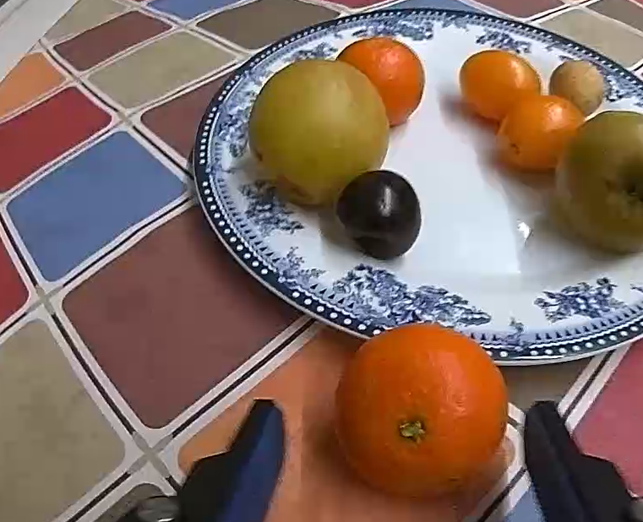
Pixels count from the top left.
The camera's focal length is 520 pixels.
**Is it more than 640 mm from the camera to the spot at pixel <82, 47>?
Options: Yes | No**
No

**Looking at this photo, what's the depth of the spot at pixel <203, 435>?
Options: 29 mm | 14 mm | 63 mm | 136 mm**
136 mm

**In this picture, how far from the camera is the spot at pixel <231, 89>?
Options: 221 mm | 456 mm**
221 mm

**The spot at pixel <446, 273> and the spot at pixel <180, 103>: which is further from the camera?
Options: the spot at pixel <446, 273> | the spot at pixel <180, 103>**
the spot at pixel <180, 103>

**Which is closer to where the photo was taken from, the spot at pixel <581, 259> or the spot at pixel <18, 246>?
Options: the spot at pixel <18, 246> | the spot at pixel <581, 259>**
the spot at pixel <581, 259>

**Work out how far the spot at pixel <231, 89> is from the spot at pixel <18, 246>.
Options: 213 mm | 398 mm | 114 mm**
114 mm

